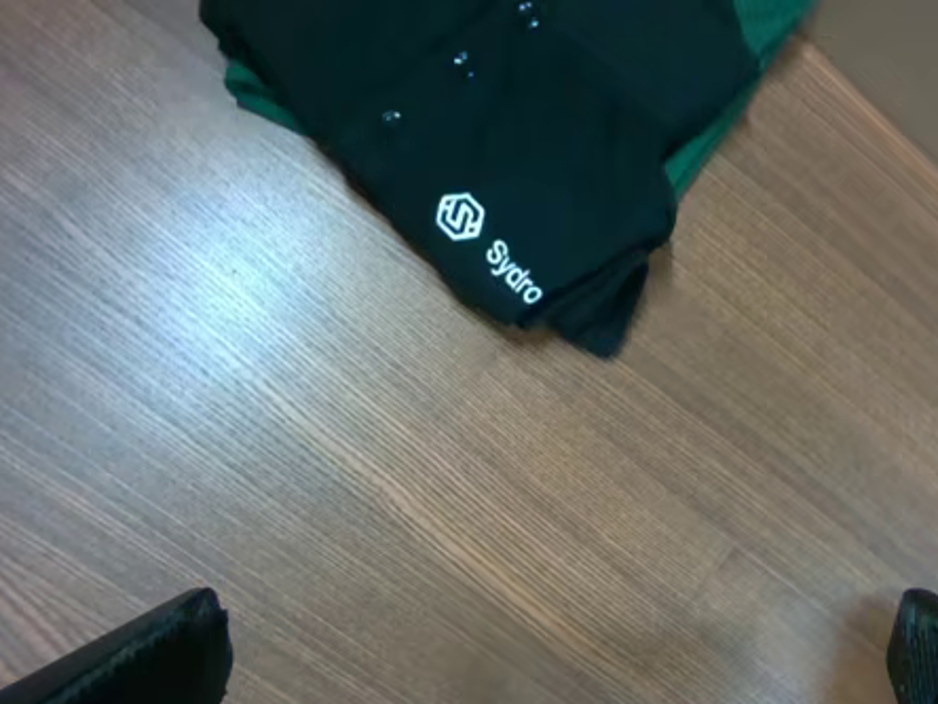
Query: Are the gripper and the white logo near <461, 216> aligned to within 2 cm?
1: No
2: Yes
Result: 1
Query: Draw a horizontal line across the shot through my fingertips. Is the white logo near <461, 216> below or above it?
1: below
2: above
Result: 2
